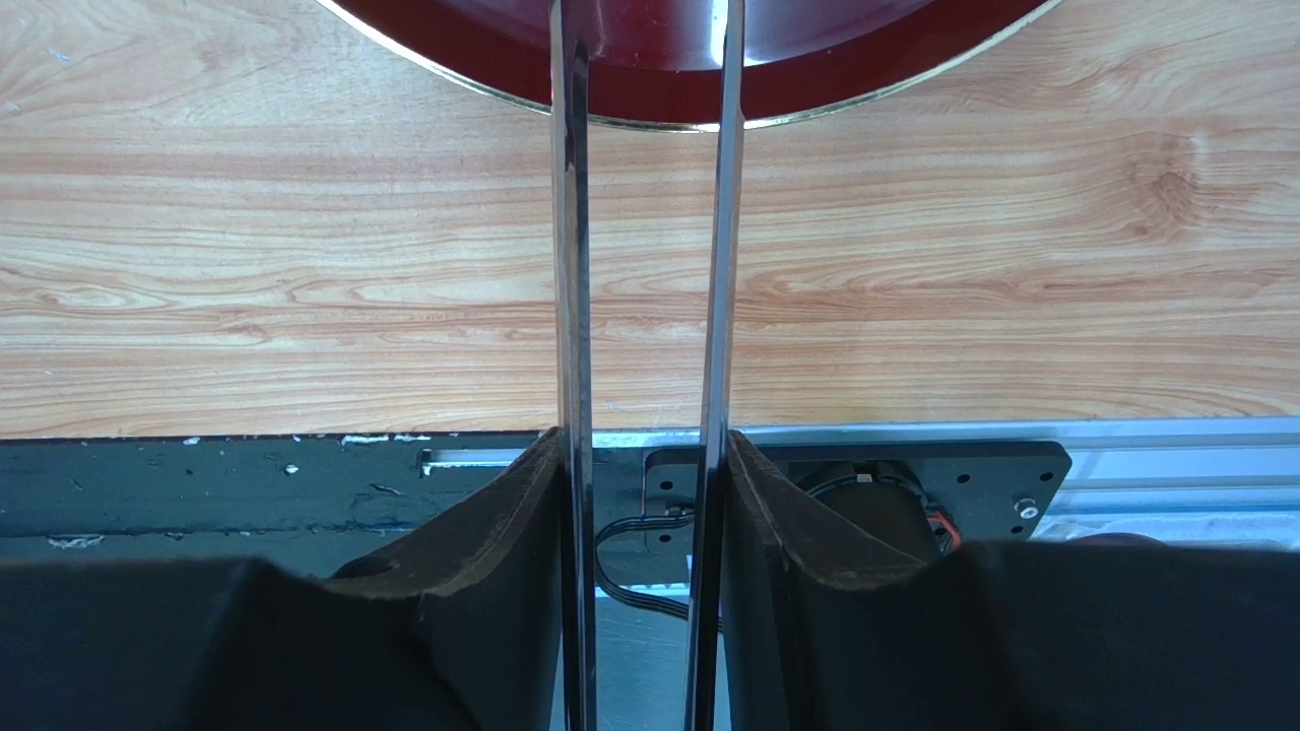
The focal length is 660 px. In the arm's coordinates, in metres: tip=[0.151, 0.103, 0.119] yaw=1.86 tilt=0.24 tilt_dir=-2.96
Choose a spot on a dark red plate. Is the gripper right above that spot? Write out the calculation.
Dark red plate: pixel (837, 52)
Spot straight below the gripper: (633, 229)
Error right in the image ≈ 0.062 m
Error up in the image ≈ 0.061 m
Image right, in the arm's axes = (cos(yaw), sin(yaw)) = (cos(1.86), sin(1.86)) = (-0.285, 0.958)
Image up, in the arm's axes = (-sin(yaw), cos(yaw)) = (-0.958, -0.285)
Move = error right · image right + error up · image up = 0.062 · (-0.285, 0.958) + 0.061 · (-0.958, -0.285) = (-0.076, 0.042) m
New position = tip + move = (0.151, 0.103) + (-0.076, 0.042) = (0.075, 0.145) m
Distance to move = √((-0.076)² + 0.042²) = 0.087 m
Lined up (within 0.02 m)? 0.087 ≥ 0.02, so no
